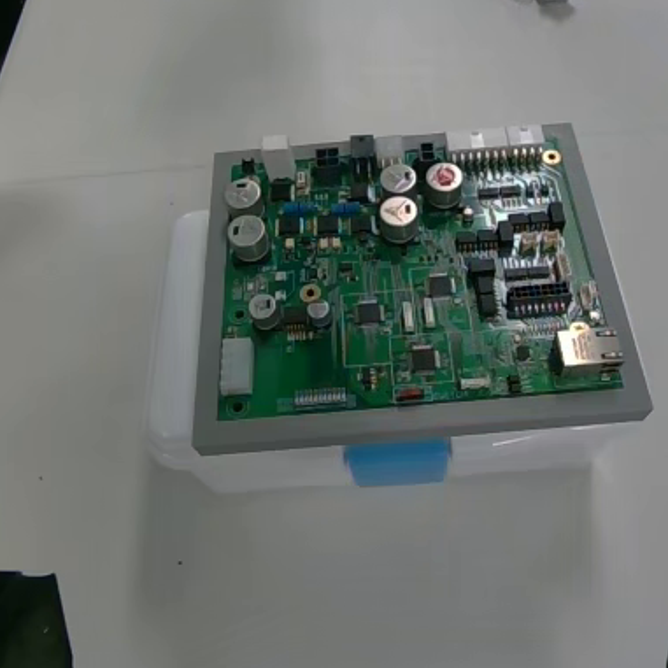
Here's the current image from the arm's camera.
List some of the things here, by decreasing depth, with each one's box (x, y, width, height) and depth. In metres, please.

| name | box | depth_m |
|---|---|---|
| clear plastic box | [147, 210, 482, 284] | 0.336 |
| green circuit board | [217, 139, 405, 282] | 0.311 |
| gray rectangular tray | [193, 124, 459, 332] | 0.285 |

